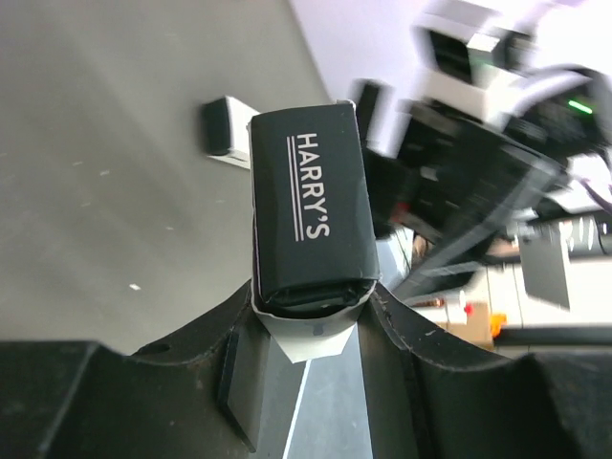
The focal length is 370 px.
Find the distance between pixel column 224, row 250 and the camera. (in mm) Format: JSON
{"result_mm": 393}
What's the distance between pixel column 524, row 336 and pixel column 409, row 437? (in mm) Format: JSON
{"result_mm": 4806}
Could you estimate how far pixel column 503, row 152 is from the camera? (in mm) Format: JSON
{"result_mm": 217}
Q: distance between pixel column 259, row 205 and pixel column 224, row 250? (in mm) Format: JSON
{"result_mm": 301}
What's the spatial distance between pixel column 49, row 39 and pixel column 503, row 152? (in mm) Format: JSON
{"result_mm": 307}
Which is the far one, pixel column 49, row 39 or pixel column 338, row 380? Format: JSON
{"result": "pixel column 338, row 380"}
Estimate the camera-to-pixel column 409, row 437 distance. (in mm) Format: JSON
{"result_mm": 67}
